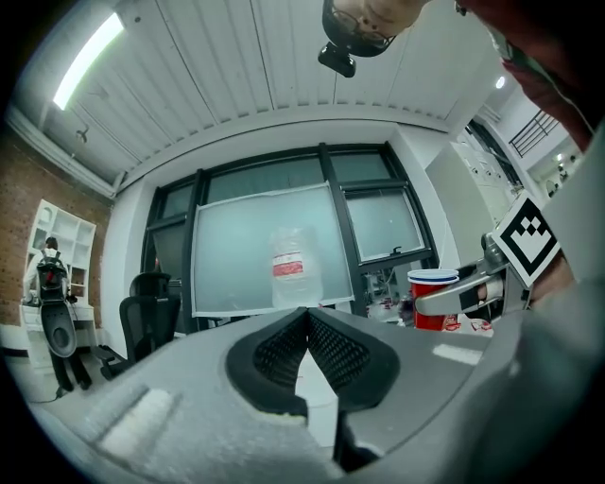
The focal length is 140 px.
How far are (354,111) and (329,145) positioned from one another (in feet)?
1.73

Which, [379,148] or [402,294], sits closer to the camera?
[402,294]

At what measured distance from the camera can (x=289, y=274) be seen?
630 millimetres

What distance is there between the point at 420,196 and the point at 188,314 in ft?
8.87

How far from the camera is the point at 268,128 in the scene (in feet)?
4.29

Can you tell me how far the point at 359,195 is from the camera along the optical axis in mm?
1428

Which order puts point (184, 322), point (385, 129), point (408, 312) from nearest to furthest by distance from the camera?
point (184, 322) → point (408, 312) → point (385, 129)

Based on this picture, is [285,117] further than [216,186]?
No

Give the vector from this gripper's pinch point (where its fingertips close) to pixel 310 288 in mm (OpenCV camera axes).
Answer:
(17, 177, 526)

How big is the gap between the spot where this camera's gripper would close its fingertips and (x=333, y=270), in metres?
1.19

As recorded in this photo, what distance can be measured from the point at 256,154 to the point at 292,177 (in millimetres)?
553

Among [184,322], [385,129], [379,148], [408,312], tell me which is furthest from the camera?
[379,148]

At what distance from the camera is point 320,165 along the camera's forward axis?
1.68m

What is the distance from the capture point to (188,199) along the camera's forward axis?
159.3cm

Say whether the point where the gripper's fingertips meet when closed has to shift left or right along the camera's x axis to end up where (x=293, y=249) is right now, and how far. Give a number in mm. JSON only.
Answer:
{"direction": "left", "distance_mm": 62}

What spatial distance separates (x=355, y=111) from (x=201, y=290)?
263.7 centimetres

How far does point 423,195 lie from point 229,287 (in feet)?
7.17

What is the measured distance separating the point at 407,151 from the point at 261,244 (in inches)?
75.05

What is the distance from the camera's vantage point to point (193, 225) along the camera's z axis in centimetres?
136.1

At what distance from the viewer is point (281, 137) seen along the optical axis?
4.630 feet

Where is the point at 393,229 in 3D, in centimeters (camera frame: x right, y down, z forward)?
(90.9, -10.1, 132.5)

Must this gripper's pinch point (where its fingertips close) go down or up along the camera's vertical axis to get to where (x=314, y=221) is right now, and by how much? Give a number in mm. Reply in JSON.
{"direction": "up", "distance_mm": 224}

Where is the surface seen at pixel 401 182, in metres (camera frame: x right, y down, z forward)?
(1.087, -0.637, 1.373)

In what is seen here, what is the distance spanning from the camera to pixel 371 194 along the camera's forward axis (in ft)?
4.69

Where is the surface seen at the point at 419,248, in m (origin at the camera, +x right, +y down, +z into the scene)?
(1.187, 0.095, 1.250)

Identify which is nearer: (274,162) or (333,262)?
(333,262)

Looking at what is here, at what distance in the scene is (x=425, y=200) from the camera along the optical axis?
3.928ft
